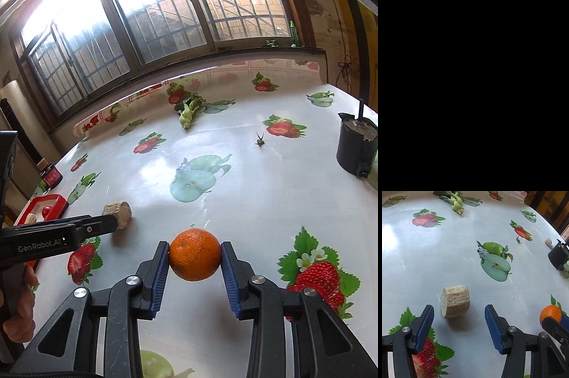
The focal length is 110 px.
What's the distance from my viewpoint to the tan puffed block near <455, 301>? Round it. Approx. 12 cm.
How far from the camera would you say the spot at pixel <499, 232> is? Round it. Approx. 26 cm.
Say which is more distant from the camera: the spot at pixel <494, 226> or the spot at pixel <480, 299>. The spot at pixel <494, 226>.
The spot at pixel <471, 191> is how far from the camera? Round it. Approx. 35 cm.
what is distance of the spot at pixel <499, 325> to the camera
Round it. Approx. 9 cm.
